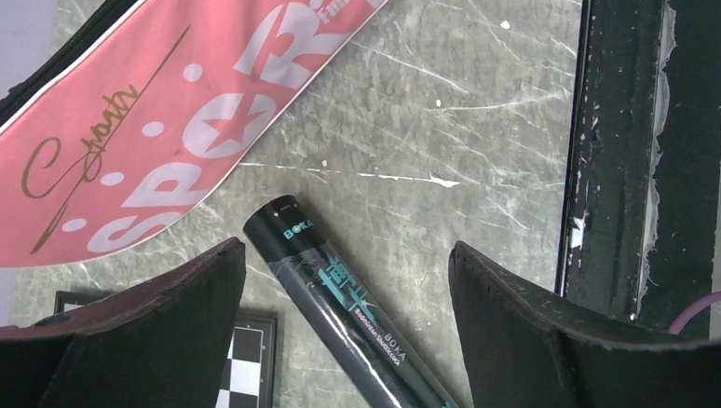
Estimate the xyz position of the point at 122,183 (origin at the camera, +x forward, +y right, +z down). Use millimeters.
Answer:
(376, -223, -20)

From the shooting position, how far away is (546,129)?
15.85 inches

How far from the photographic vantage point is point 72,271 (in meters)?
0.548

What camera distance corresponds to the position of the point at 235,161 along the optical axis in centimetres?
46.0

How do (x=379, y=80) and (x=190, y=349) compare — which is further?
(x=379, y=80)

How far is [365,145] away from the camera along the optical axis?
0.451 metres

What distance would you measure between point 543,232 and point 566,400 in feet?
1.198

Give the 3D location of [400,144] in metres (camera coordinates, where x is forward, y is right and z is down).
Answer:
(0.441, 0.043, -0.065)

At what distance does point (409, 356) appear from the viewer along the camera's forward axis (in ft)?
1.245

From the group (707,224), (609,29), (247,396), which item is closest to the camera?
(707,224)

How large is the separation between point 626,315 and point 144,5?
478 millimetres

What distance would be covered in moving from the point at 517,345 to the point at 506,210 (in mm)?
344

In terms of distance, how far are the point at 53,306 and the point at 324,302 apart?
1.394 feet

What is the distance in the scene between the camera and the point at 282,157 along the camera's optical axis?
476mm

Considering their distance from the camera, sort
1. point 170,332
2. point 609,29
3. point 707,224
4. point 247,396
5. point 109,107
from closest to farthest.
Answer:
point 170,332
point 109,107
point 707,224
point 609,29
point 247,396

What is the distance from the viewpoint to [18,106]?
28.2 centimetres

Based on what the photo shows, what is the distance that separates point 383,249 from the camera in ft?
1.438

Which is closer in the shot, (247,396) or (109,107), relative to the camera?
(109,107)

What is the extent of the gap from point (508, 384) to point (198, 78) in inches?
13.38

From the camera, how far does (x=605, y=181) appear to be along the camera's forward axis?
1.262 ft

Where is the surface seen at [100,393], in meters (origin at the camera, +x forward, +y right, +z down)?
(0.068, -0.044, 0.032)

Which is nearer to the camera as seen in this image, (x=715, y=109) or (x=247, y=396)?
(x=715, y=109)

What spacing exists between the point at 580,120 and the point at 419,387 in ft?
0.987
